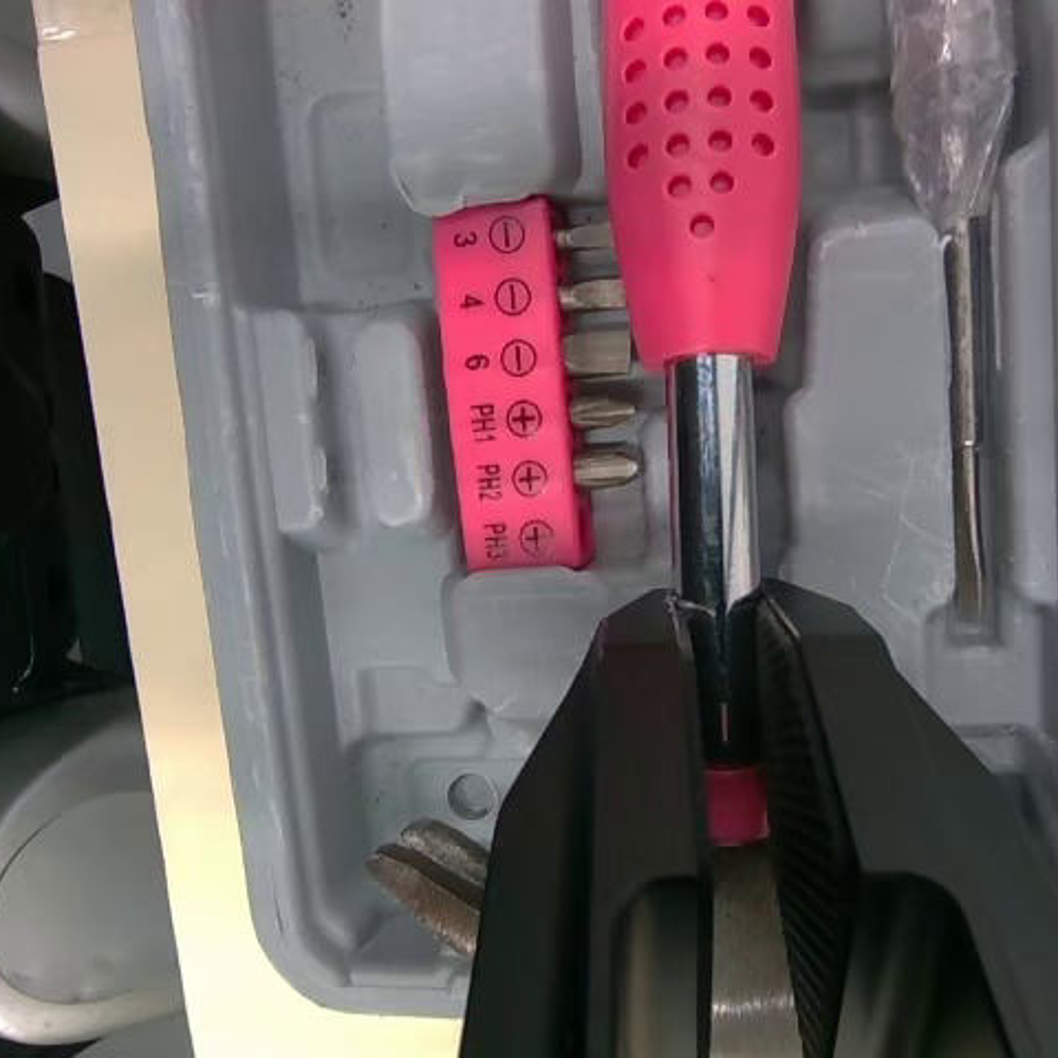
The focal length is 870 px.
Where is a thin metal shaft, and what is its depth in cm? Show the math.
Position in the image: (706, 386)
Edges: (708, 356), (724, 761)
Apparent size = sqrt((724 - 708)^2 + (761 - 356)^2) = 405 px
Real size: about 4.4 cm
Distance = focal length * real size / apparent size = 870 * 4.4 / 405 = 9.5 cm
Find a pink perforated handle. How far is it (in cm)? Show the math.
Position in the image: (702, 71)
Edges: (609, 185), (796, 185)
Apparent size = 796 - 609 = 187 px
Real size: about 2.0 cm
Distance = focal length * real size / apparent size = 870 * 2.0 / 187 = 9.3 cm
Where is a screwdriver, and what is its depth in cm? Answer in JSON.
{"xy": [951, 56], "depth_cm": 10.1}
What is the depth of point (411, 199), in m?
0.11
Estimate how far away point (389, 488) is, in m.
0.12
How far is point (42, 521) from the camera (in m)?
0.25
